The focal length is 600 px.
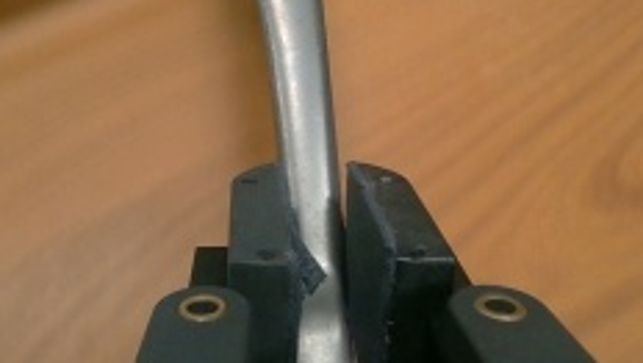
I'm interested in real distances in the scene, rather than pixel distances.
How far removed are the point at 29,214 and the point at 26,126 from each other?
0.073 feet

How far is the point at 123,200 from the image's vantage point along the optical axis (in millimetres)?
127

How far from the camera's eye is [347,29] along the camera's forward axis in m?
0.168

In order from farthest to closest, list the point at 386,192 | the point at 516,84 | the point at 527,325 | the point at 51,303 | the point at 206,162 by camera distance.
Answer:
the point at 516,84, the point at 206,162, the point at 51,303, the point at 386,192, the point at 527,325

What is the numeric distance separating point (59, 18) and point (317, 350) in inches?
4.10

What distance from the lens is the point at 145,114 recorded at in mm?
139

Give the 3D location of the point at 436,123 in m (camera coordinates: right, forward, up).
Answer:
(0.029, 0.160, 0.015)

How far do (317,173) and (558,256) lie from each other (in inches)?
2.80

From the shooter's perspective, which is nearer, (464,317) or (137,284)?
(464,317)

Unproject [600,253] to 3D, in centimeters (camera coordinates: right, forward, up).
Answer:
(6.7, 15.4, -1.8)

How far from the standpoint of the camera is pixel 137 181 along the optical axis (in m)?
0.130

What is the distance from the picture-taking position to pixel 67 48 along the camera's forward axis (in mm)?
142

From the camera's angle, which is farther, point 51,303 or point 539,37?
point 539,37

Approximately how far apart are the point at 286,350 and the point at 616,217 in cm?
11.4

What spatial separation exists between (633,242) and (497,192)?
36 millimetres

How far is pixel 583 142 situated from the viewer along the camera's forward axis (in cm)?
17.0

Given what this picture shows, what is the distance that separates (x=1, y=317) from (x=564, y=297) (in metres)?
0.123

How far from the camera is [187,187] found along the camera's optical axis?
0.437 ft

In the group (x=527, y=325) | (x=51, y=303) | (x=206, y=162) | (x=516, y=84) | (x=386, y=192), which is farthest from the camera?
(x=516, y=84)

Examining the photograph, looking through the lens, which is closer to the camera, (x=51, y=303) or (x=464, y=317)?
(x=464, y=317)

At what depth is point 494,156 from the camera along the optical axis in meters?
0.160

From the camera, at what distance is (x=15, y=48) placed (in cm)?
13.8

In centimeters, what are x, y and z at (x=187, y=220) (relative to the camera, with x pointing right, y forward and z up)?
(-3.0, 12.9, -0.9)
